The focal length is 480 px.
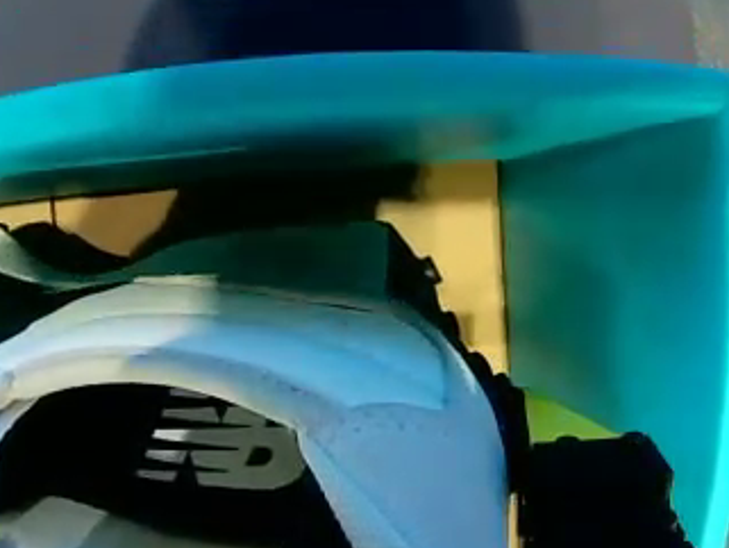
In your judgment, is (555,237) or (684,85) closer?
(684,85)

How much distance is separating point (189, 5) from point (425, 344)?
189 millimetres

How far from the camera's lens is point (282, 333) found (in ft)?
0.293

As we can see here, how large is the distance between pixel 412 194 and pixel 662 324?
12.3cm

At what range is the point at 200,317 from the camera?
91 mm

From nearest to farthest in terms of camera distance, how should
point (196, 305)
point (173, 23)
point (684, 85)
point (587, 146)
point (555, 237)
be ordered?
point (684, 85) → point (196, 305) → point (587, 146) → point (555, 237) → point (173, 23)

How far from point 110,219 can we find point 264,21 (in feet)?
0.364

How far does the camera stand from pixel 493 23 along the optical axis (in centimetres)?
19.8

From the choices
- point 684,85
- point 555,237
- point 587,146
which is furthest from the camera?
point 555,237

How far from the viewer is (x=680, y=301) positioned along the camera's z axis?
0.308 feet

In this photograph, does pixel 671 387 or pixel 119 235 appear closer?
pixel 671 387

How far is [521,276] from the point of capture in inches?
7.51

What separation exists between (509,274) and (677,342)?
0.110m

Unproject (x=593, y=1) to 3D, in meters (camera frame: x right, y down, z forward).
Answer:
(0.113, -0.141, 0.198)

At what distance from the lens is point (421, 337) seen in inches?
3.75

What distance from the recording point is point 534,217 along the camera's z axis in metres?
0.170

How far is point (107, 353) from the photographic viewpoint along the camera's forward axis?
0.086m

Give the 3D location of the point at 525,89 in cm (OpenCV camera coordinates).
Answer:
(2.5, -2.9, 6.9)

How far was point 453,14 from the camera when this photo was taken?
19.6 cm

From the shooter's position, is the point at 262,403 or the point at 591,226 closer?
the point at 262,403

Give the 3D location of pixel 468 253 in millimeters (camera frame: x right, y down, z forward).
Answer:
(46, -9, 207)

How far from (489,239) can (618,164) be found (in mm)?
97
